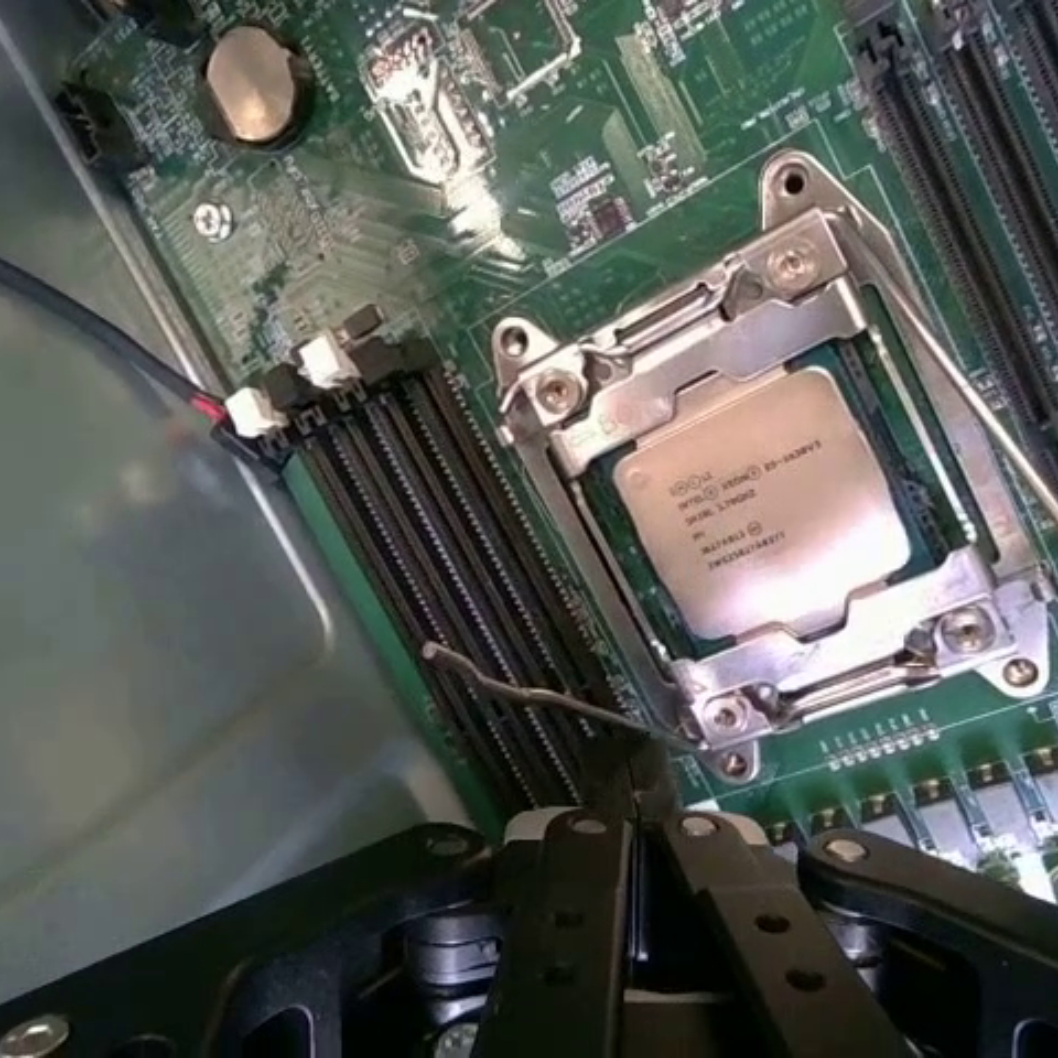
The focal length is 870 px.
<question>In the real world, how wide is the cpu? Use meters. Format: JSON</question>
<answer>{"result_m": 0.043}</answer>
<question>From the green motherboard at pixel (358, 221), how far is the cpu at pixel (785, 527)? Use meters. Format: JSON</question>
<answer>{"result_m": 0.101}</answer>
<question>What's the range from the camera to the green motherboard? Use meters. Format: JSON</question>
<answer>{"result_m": 0.170}</answer>
